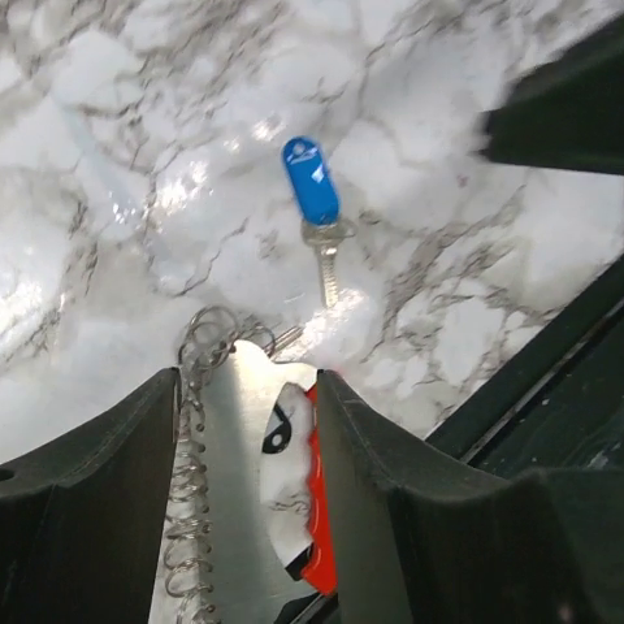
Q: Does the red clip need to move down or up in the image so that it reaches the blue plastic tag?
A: Up.
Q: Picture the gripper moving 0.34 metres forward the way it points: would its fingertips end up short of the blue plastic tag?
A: Nope.
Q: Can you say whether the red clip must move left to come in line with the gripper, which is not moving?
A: Yep.
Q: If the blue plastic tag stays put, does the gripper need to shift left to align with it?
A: Nope.
